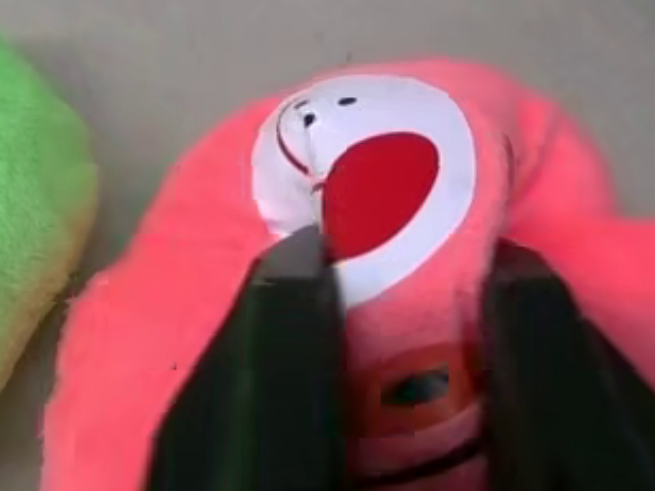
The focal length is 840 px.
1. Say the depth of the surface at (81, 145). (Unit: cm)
The depth of the surface at (81, 145) is 11.9 centimeters.
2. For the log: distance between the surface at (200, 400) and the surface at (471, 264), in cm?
Going straight from the surface at (200, 400) to the surface at (471, 264) covers 3.4 centimeters.
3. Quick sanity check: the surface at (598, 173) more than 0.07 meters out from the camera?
yes
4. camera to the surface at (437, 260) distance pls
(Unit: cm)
From where the picture was taken, the surface at (437, 260) is about 9.1 centimeters away.
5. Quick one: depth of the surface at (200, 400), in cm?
Relative to the camera, the surface at (200, 400) sits at a depth of 7.2 centimeters.
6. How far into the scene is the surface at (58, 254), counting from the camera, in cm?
The camera sees the surface at (58, 254) at a depth of 11.4 centimeters.
